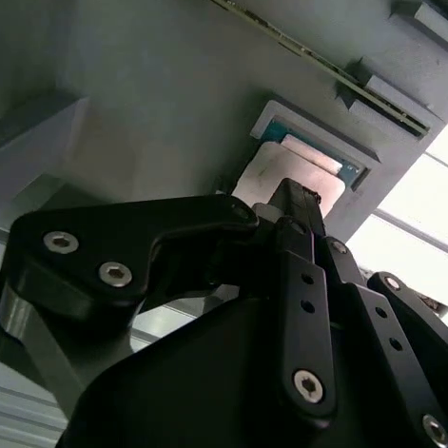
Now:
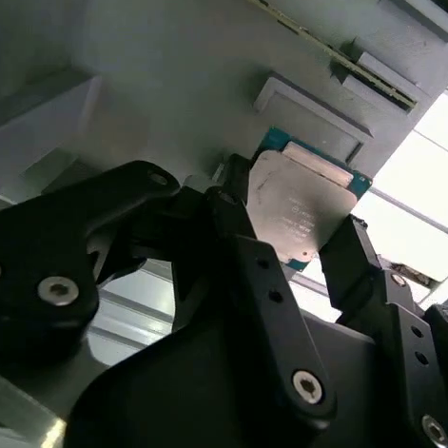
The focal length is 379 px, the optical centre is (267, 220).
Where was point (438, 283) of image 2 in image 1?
[447, 308]
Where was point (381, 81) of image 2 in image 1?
[391, 106]
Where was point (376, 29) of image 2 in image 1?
[384, 47]
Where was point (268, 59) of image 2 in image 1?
[268, 80]
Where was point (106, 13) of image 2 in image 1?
[92, 33]
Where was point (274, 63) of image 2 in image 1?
[274, 84]
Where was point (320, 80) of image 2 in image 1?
[323, 102]
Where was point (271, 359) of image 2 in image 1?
on the gripper
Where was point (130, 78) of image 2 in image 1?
[120, 101]
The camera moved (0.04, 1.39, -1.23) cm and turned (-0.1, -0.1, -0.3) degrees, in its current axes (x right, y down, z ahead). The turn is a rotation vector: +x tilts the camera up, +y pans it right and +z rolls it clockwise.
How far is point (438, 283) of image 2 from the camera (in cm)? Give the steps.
Match in image 1: (447, 308)
Lens distortion: small
Without the rotation = (447, 308) rotated by (0.1, 0.1, 0.3) degrees = (447, 308)
Parallax in y = 308 - 283 = 25 px
Pixels from centre = 308 - 220 = 88 px
Depth = (focal length * move down - pixels from centre * move ahead) / parallax = (379 * 1.39 - 88 * (-1.23)) / 25 = (526.81 - (-108.24)) / 25 = 635.05 / 25 = 25.4 cm
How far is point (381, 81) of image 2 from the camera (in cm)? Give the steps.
Match in image 1: (391, 106)
Lens distortion: small
Without the rotation = (391, 106) rotated by (0.1, 0.1, 0.3) degrees = (392, 106)
Parallax in y = 106 - 81 = 25 px
Pixels from centre = 106 - 220 = -114 px
Depth = (focal length * move down - pixels from centre * move ahead) / parallax = (379 * 1.39 - (-114) * (-1.23)) / 25 = (526.81 - 140.22) / 25 = 386.59 / 25 = 15.5 cm
